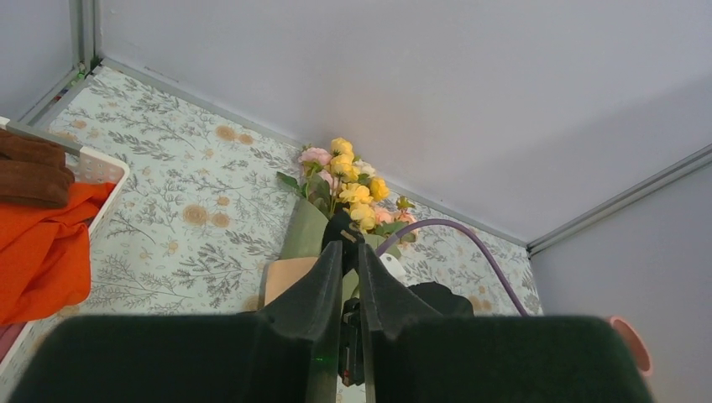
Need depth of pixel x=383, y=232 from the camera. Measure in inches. 28.9
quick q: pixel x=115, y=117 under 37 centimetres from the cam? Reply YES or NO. NO
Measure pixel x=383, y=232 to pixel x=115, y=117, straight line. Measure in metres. 0.525
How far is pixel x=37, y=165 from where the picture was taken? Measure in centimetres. 42.6
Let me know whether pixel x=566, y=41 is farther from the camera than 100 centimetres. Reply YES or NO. NO
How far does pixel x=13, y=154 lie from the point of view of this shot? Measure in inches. 16.7
